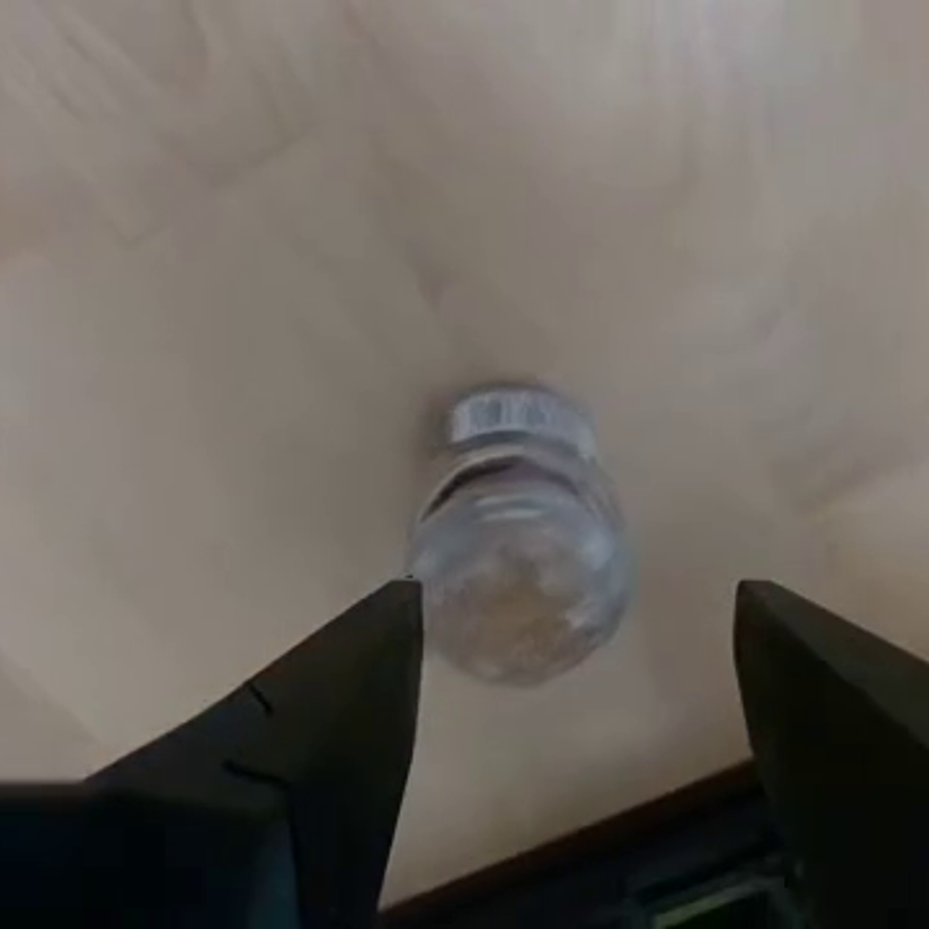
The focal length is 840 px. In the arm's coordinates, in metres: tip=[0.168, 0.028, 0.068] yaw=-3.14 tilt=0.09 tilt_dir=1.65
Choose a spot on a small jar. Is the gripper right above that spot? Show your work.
Small jar: at (522, 563)
Going straight down, the gripper lands at: (562, 496)
Offset right in the image ≈ -0.007 m
Offset up in the image ≈ -0.008 m
Image right, in the arm's axes = (cos(yaw), sin(yaw)) = (cos(-3.14), sin(-3.14)) = (-1.000, -0.002)
Image up, in the arm's axes = (-sin(yaw), cos(yaw)) = (0.002, -1.000)
Move = offset right · image right + offset up · image up = -0.007 · (-1.000, -0.002) + (-0.008) · (0.002, -1.000) = (0.007, 0.008) m
New position = tip + move = (0.168, 0.028) + (0.007, 0.008) = (0.175, 0.036) m
Length of the move = √(0.007² + 0.008²) = 0.011 m
Lined up (within 0.02 m)? 0.011 < 0.02, so yes
